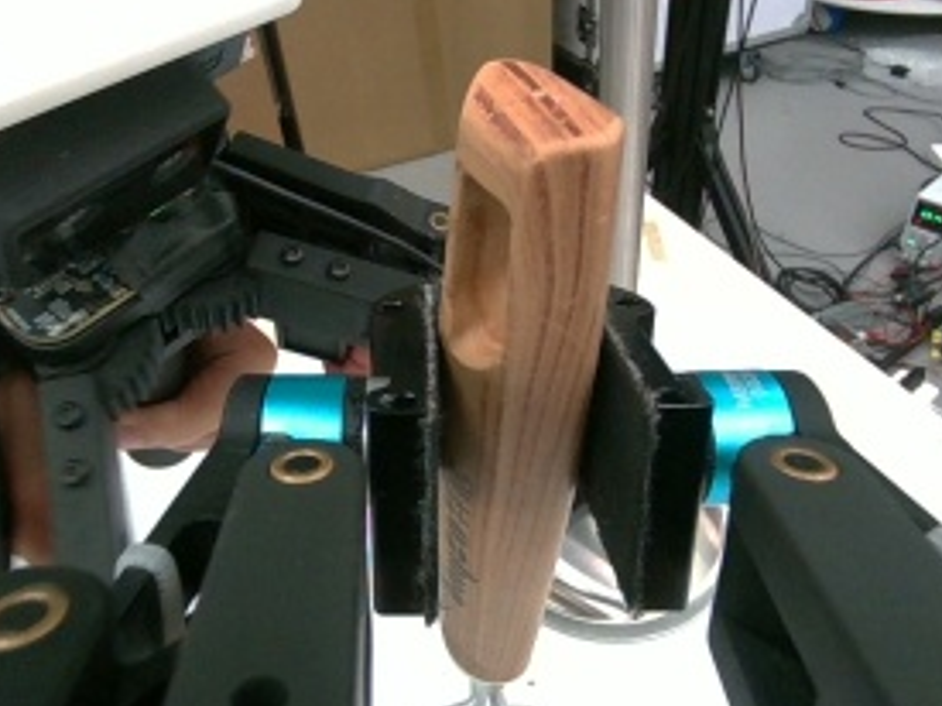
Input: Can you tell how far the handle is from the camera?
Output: Its depth is about 3.0in.
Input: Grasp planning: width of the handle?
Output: I'd say 0.7in.
